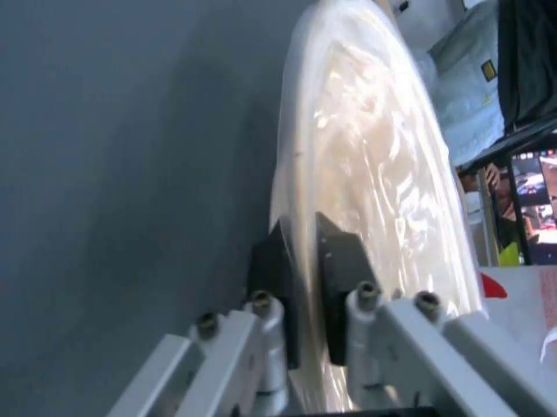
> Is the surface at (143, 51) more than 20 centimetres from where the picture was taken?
No
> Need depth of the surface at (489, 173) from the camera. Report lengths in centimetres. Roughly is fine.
146 centimetres, roughly.
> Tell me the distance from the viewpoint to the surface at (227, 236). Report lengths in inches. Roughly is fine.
Maybe 6 inches.
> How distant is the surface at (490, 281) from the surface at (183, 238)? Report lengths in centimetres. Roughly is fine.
The distance is about 52 centimetres.
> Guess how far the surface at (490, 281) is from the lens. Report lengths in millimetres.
Approximately 473 millimetres.
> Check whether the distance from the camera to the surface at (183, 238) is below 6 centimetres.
No
